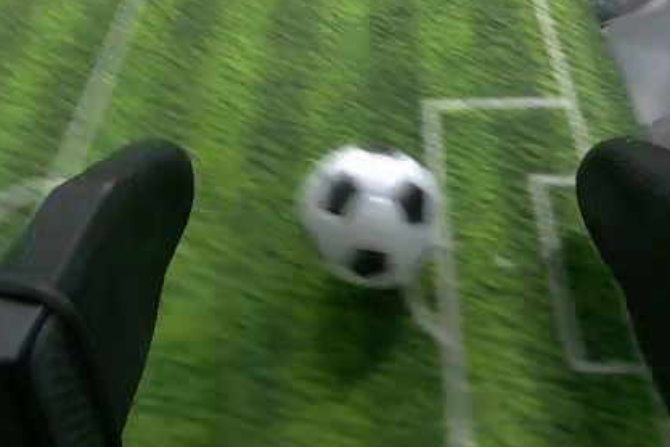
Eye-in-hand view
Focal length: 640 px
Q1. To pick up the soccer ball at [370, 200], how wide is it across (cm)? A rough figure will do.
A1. 2 cm

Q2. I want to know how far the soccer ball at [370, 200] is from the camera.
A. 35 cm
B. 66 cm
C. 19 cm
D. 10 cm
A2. D

